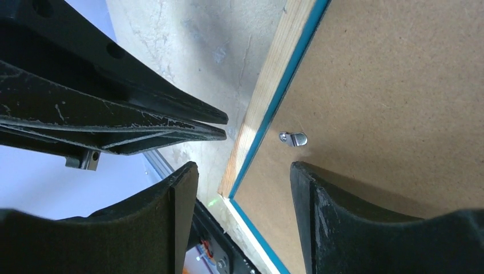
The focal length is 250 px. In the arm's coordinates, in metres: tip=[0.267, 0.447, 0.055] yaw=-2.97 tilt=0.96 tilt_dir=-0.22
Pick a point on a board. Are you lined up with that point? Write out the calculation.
Board: at (399, 85)
Spot straight below the gripper: (277, 150)
Offset right in the picture ≈ 0.059 m
Offset up in the picture ≈ 0.062 m
Picture right, in the arm's axes = (cos(yaw), sin(yaw)) = (cos(-2.97), sin(-2.97)) = (-0.985, -0.171)
Picture up, in the arm's axes = (-sin(yaw), cos(yaw)) = (0.171, -0.985)
Move = offset right * picture right + offset up * picture up = 0.059 * (-0.985, -0.171) + 0.062 * (0.171, -0.985) = (-0.048, -0.071) m
Target = tip + move = (0.267, 0.447) + (-0.048, -0.071) = (0.219, 0.376) m
Distance to move = sqrt((-0.048)^2 + (-0.071)^2) = 0.086 m
Lined up (within 0.02 m)? 0.086 >= 0.02, so no
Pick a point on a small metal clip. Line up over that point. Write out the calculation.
Small metal clip: at (293, 138)
Spot straight below the gripper: (277, 150)
Offset right in the picture ≈ 0.014 m
Offset up in the picture ≈ 0.016 m
Picture right, in the arm's axes = (cos(yaw), sin(yaw)) = (cos(-2.97), sin(-2.97)) = (-0.985, -0.171)
Picture up, in the arm's axes = (-sin(yaw), cos(yaw)) = (0.171, -0.985)
Move = offset right * picture right + offset up * picture up = 0.014 * (-0.985, -0.171) + 0.016 * (0.171, -0.985) = (-0.011, -0.018) m
Target = tip + move = (0.267, 0.447) + (-0.011, -0.018) = (0.256, 0.429) m
Distance to move = sqrt((-0.011)^2 + (-0.018)^2) = 0.021 m
Lined up already (within 0.02 m)? 0.021 >= 0.02, so no
